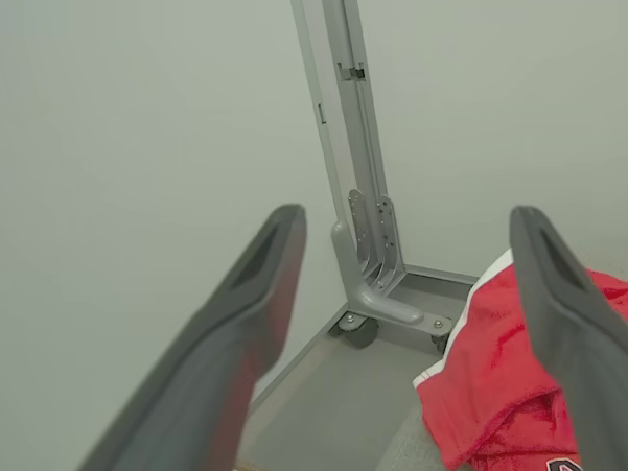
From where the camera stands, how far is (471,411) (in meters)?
0.33

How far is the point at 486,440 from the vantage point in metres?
0.31

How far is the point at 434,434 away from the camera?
1.121 ft

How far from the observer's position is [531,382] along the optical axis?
0.32 meters

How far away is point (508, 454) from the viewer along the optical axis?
30.1 centimetres
